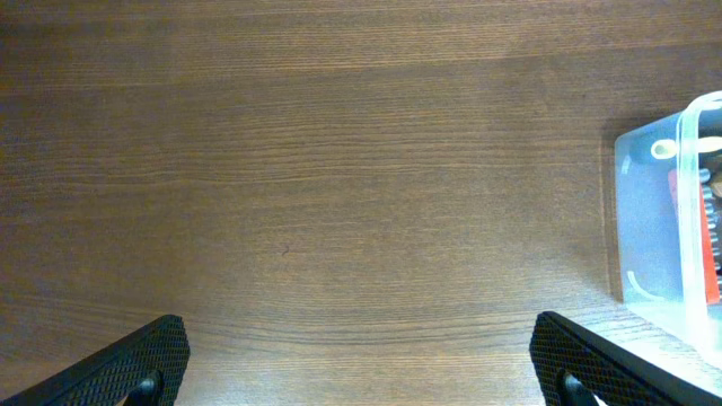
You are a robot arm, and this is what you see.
the container at column 660, row 218 forward distance from tips along the gripper's pointing direction (centimetres) ... 19.2
the container at column 660, row 218 left or right of hand ... right
